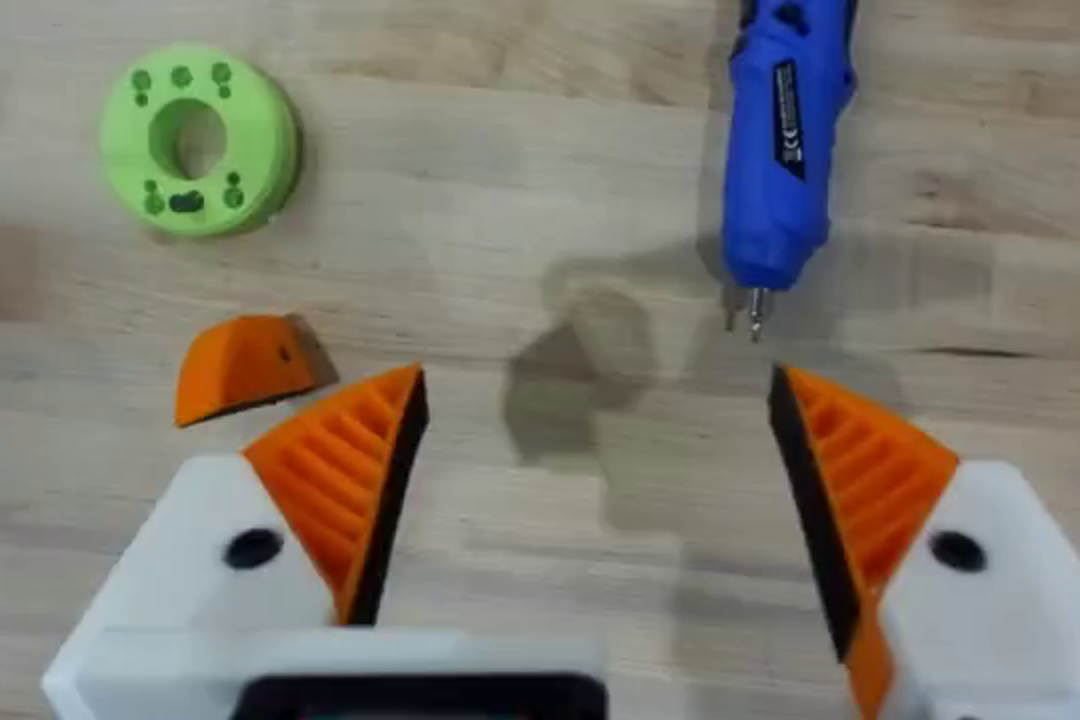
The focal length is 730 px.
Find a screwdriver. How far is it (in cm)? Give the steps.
Location: (791, 59)
Edge pixels: (727, 167), (829, 172)
Apparent size = √((829 - 727)² + (172 - 167)²) = 102 px
Physical size ≈ 4.4 cm
Depth = focal length · physical size / apparent size = 730 · 4.4 / 102 = 31.5 cm
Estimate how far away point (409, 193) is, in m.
0.363
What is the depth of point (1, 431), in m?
0.376
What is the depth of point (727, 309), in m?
0.363
